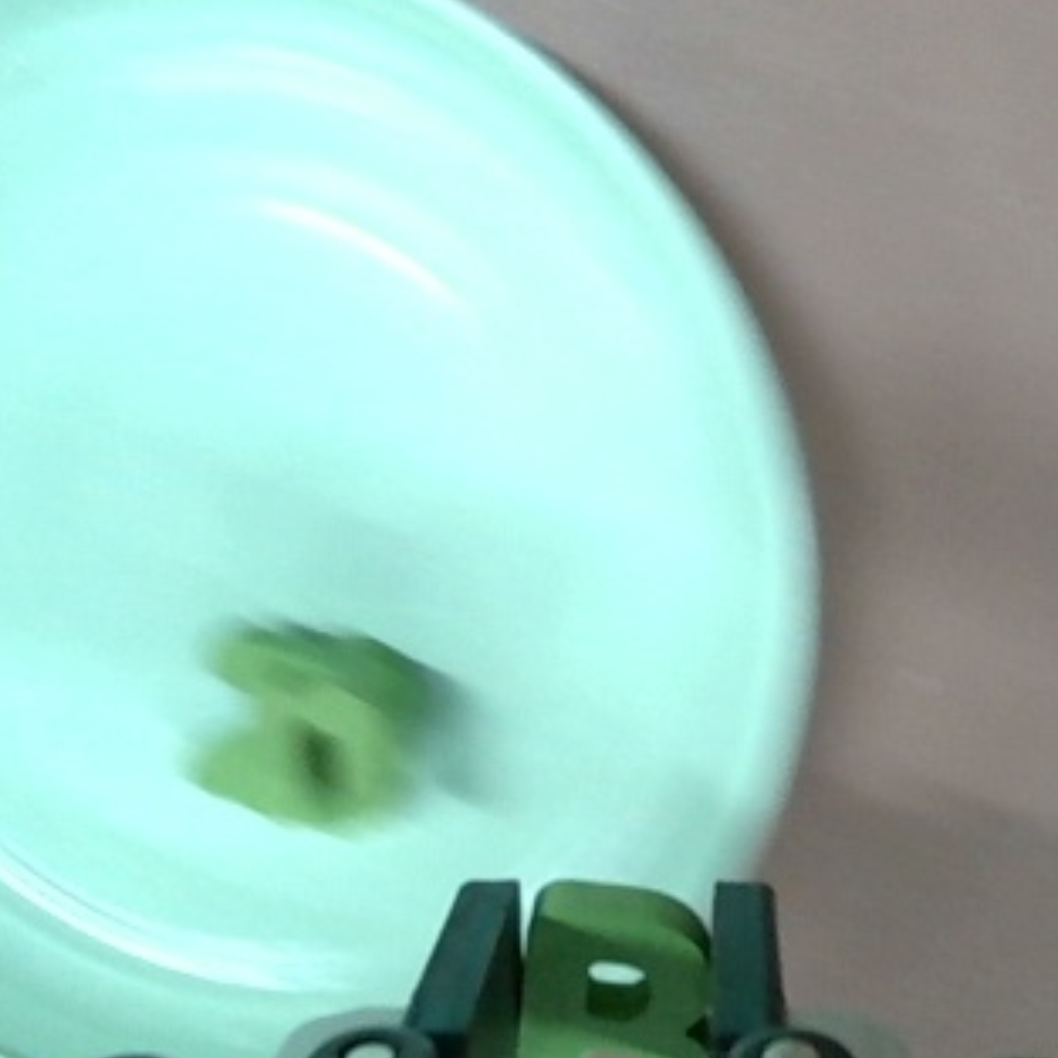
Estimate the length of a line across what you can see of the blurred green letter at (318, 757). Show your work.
Actual size ~ 3.2 cm
Endpoints: (305, 827), (341, 635)
Apparent size = sqrt((341 - 305)**2 + (827 - 635)**2) = 195 px
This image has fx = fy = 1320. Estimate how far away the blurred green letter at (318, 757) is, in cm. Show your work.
Depth = focal length * actual size / apparent size = 1320 * 3.2 / 195 = 21.7 cm
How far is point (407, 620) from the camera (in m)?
0.228
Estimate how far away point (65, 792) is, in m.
0.243
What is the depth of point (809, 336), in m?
0.213
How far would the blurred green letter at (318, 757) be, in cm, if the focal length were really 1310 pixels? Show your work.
Depth = focal length * actual size / apparent size = 1310 * 3.2 / 195 = 21.5 cm
